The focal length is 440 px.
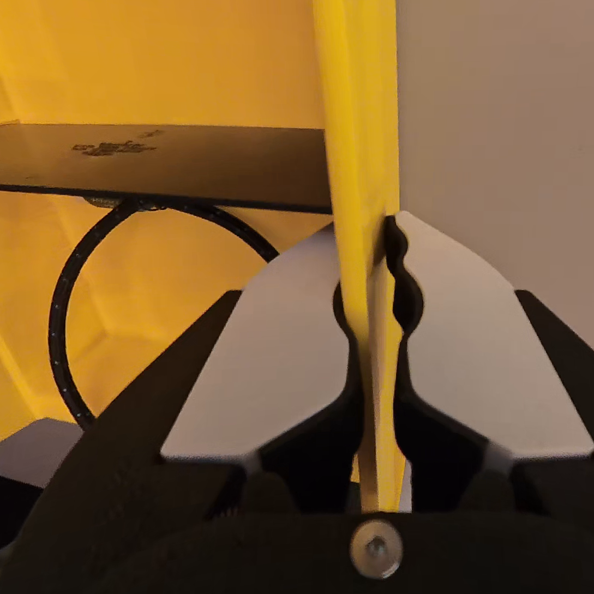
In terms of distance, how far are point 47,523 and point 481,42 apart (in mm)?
160

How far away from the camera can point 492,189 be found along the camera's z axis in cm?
15.7

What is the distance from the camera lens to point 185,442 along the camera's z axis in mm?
74

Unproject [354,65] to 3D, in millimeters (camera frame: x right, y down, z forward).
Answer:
(12, -45, 79)

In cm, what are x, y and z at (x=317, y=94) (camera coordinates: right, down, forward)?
(0.9, -7.6, 15.8)

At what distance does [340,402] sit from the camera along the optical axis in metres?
0.074

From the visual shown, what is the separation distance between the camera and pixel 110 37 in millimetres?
182

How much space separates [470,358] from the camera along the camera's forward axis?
7.7cm

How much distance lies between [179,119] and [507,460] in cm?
18.0

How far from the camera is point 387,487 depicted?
153 millimetres

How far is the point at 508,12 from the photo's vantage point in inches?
4.82

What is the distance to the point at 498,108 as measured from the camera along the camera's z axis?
0.458ft

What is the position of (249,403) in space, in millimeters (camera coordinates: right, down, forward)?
(-6, 17, 77)

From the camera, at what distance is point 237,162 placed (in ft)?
0.467
